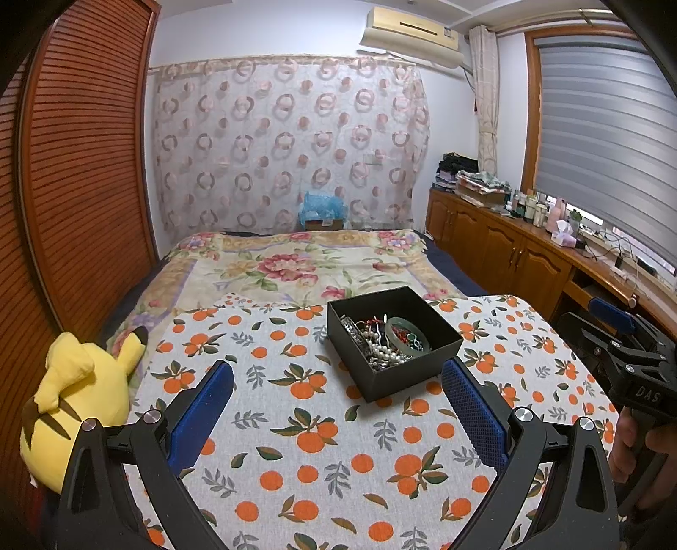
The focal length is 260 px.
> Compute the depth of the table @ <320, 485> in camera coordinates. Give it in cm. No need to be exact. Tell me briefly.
Looking through the camera, the table @ <320, 485> is about 19 cm away.
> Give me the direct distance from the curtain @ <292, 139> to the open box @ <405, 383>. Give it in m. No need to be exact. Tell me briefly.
Measured point to point, the curtain @ <292, 139> and the open box @ <405, 383> are 2.01 m apart.
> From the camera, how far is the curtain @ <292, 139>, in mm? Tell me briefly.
The depth of the curtain @ <292, 139> is 1771 mm.
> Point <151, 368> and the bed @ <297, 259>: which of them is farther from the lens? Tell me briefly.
As for point <151, 368> and the bed @ <297, 259>, the farther away is the bed @ <297, 259>.
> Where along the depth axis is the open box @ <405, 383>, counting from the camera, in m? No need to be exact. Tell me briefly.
The camera sees the open box @ <405, 383> at a depth of 0.28 m.
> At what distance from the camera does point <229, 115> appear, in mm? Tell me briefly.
Along the camera's viewing axis, point <229, 115> is 1545 mm out.
